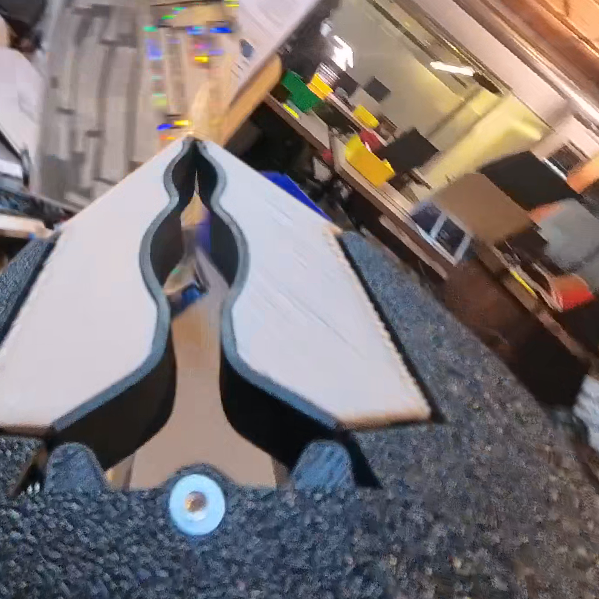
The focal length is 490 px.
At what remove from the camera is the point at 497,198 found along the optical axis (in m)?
2.142

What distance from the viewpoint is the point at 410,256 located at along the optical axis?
7.541 feet

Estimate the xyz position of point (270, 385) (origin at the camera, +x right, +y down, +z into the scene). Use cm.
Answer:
(-0.5, 1.1, 7.3)

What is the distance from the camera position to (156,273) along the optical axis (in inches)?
3.48

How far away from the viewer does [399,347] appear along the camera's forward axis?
0.269 ft

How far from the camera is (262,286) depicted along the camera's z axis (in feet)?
0.284

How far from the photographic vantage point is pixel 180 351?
0.499 metres

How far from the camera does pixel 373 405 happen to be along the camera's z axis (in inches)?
2.91

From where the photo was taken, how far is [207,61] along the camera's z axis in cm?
22.2

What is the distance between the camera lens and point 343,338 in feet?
0.268
